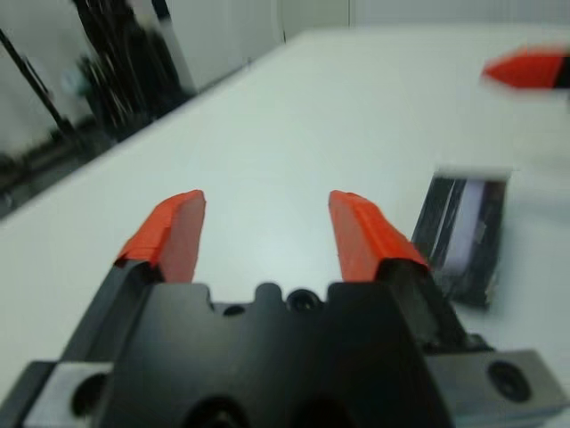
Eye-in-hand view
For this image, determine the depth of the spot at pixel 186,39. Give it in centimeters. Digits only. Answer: 249
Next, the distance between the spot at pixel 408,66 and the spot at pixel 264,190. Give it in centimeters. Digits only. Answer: 44
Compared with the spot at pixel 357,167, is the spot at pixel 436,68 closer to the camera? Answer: no
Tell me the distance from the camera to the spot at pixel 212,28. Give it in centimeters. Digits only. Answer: 251
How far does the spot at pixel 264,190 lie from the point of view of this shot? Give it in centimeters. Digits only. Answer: 34
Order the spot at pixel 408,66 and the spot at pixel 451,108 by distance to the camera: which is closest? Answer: spot at pixel 451,108
